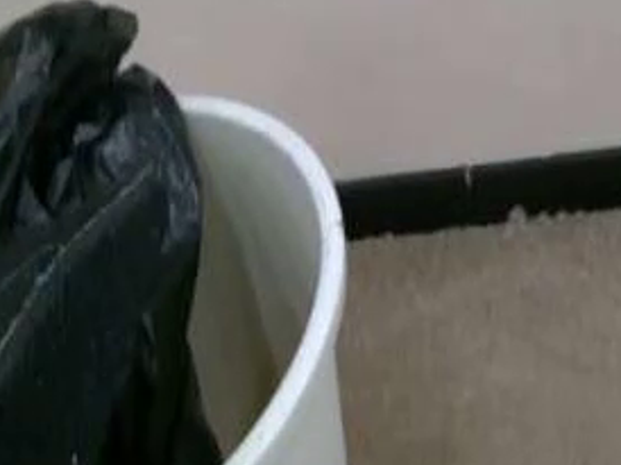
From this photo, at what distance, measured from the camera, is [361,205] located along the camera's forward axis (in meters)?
0.741

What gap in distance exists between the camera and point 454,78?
670mm

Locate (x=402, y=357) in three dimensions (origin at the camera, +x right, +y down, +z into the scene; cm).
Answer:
(8.2, 8.2, 65.3)

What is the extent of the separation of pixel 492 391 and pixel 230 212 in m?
0.293

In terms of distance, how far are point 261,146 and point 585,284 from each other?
0.393 metres

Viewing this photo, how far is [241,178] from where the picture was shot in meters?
0.407

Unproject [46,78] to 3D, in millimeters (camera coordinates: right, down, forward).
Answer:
(-136, -61, 400)

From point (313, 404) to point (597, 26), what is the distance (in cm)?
47.5

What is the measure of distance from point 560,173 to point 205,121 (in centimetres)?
42.0

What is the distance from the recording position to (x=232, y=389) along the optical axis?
0.472 m

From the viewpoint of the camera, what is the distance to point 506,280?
68.0cm

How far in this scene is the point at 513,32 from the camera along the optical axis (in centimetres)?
64.3

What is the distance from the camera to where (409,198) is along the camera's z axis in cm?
73.1

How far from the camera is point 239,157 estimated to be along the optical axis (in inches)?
15.83

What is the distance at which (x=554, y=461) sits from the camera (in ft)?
1.810

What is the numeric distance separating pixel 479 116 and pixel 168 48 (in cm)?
29.4

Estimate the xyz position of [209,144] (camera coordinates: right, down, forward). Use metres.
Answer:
(-0.054, -0.037, 0.409)
